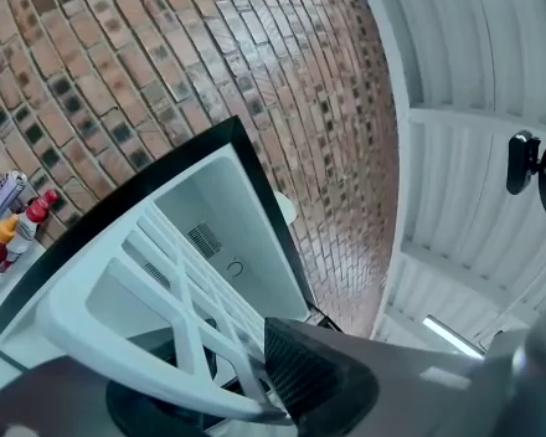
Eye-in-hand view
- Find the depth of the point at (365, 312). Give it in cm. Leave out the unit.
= 212.9
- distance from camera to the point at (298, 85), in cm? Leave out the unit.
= 58.7
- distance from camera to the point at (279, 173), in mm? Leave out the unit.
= 658
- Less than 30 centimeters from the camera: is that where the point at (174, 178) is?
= Yes.
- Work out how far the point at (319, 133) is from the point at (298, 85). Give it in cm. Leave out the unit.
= 19.7
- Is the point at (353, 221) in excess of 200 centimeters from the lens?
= No.
